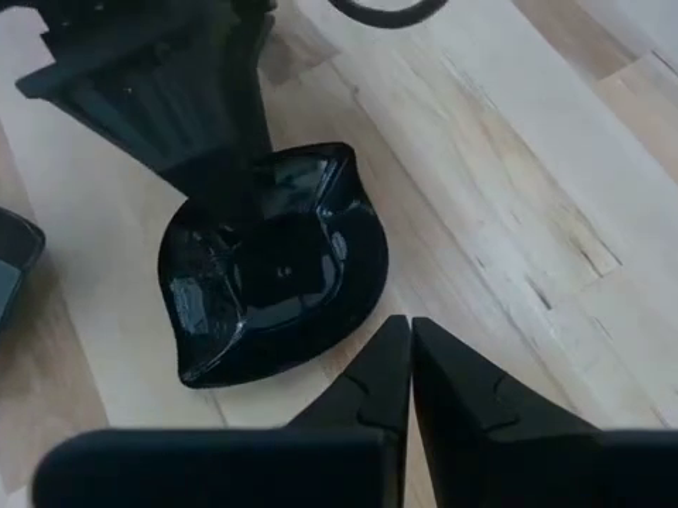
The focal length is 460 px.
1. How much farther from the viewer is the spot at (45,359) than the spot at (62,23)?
2.3 in
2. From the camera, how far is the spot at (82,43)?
5.4 in
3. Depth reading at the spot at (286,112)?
8.5 in
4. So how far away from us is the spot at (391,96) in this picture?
8.4 in
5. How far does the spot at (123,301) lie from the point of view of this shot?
7.8 in
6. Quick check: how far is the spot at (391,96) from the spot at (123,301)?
5.8 in
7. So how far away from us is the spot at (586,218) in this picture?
7.5 in
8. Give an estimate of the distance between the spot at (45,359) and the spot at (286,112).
5.7 in
